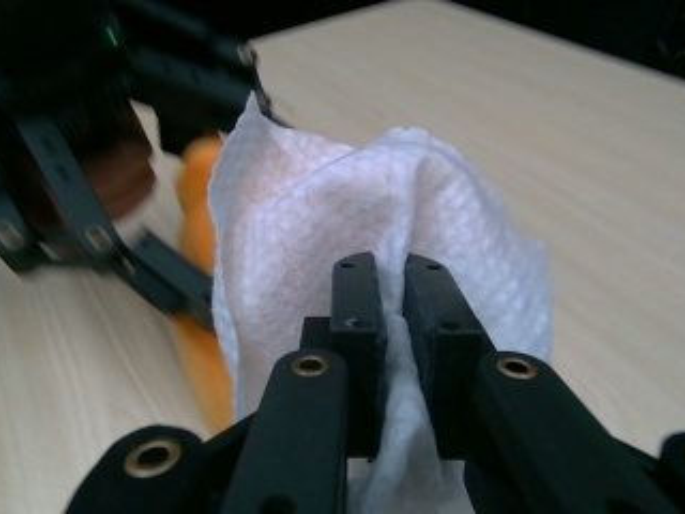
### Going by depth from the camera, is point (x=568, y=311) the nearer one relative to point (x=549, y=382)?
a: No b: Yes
a

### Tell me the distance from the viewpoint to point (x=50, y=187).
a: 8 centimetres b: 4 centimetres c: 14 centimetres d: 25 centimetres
c

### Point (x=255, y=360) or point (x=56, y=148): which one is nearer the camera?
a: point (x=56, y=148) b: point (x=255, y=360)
b

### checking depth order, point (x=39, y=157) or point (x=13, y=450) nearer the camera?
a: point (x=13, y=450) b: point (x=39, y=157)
b

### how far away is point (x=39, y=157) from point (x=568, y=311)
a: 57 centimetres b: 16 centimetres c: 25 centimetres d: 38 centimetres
c

